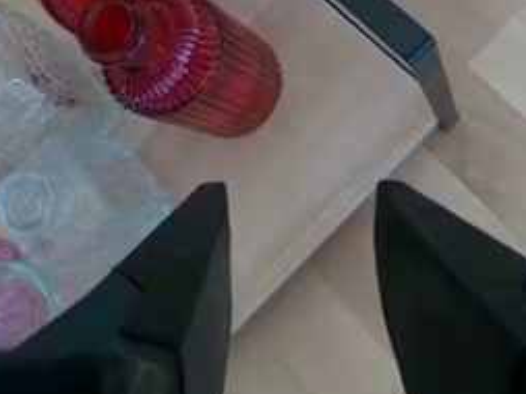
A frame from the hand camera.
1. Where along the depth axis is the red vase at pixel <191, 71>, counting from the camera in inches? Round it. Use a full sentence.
From where the picture was taken, the red vase at pixel <191, 71> is about 11 in away.
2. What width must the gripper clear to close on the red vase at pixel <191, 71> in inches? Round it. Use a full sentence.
To fit around the red vase at pixel <191, 71>, the fingers should spread 2 in.
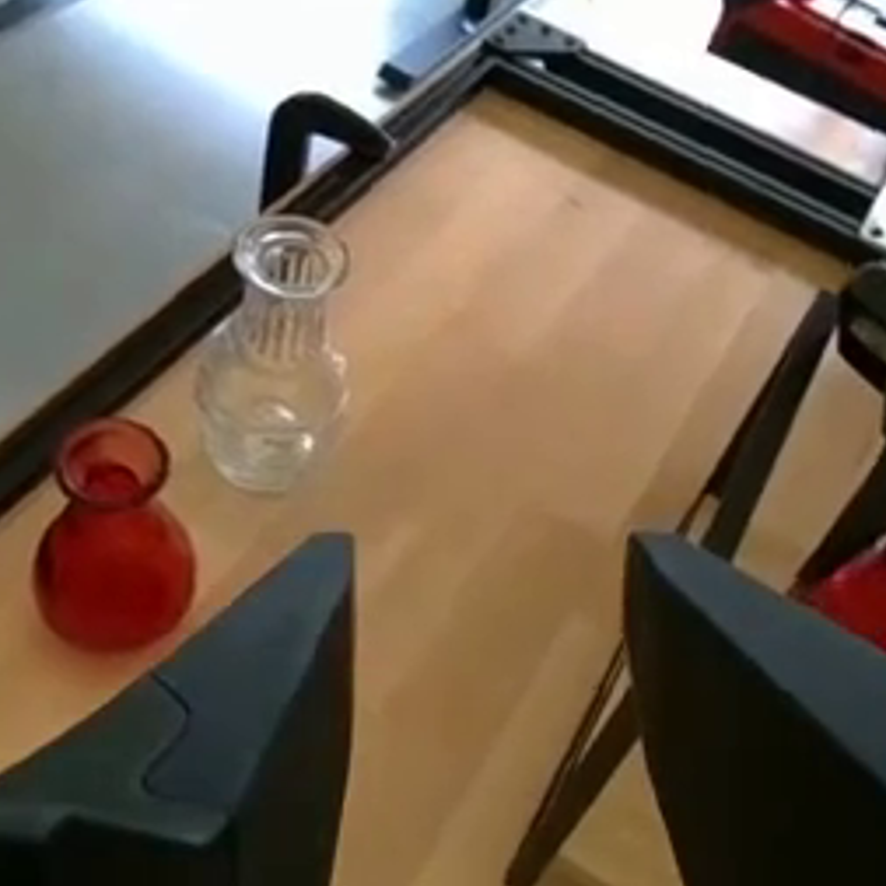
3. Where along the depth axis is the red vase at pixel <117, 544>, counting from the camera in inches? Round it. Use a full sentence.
From where the picture was taken, the red vase at pixel <117, 544> is about 18 in away.
